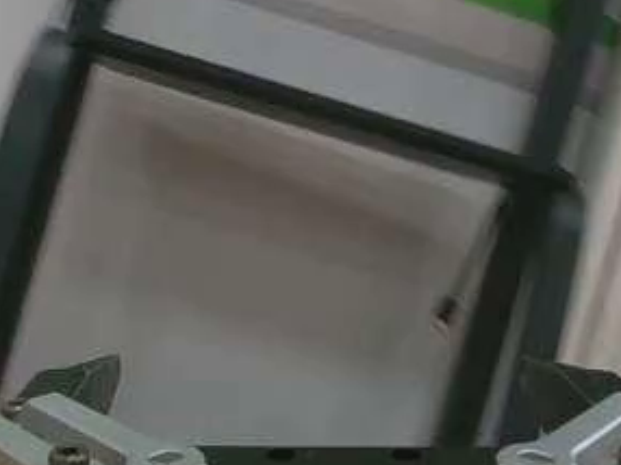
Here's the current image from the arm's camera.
(1) What's the z-distance of the spot at 359,261 from the camera?
Solution: 1075 mm
(2) what is distance of the spot at 426,120 to the camera
Solution: 1057 mm
(3) Estimate the camera's range to the spot at 324,311.
Solution: 1077 mm
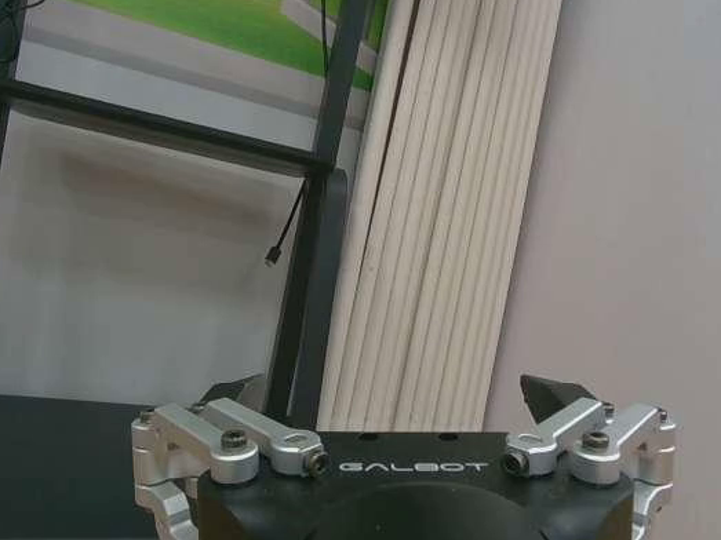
(4) What's the z-distance of the spot at 455,58 from the camera?
Solution: 1028 mm
(5) what is distance of the spot at 410,4 to the camera
Solution: 999 mm
(6) Estimate the camera's range to the spot at 571,288.
Solution: 1008 mm
